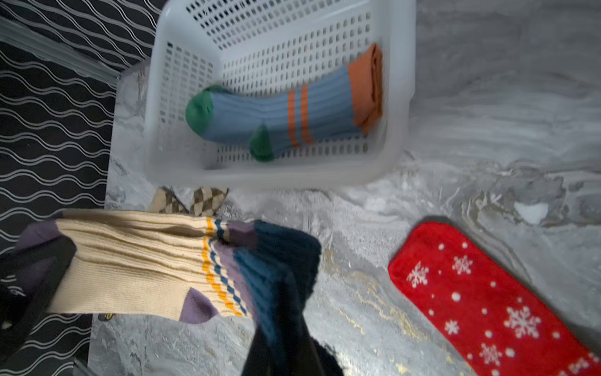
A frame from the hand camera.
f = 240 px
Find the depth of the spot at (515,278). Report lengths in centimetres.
22.4

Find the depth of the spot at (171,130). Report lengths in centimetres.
36.2

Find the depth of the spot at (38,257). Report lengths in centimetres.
19.3

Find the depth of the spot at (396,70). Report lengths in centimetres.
18.6

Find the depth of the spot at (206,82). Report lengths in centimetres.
40.7

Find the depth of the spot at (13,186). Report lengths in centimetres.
49.3

